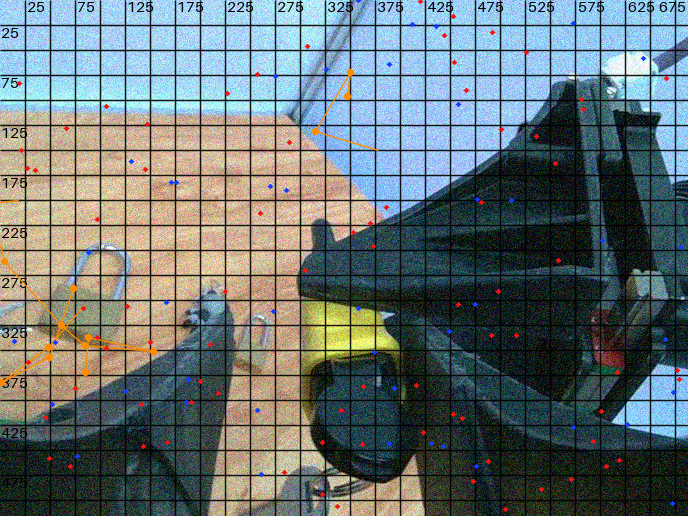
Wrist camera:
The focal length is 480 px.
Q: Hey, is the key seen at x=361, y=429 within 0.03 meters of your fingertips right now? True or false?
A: False
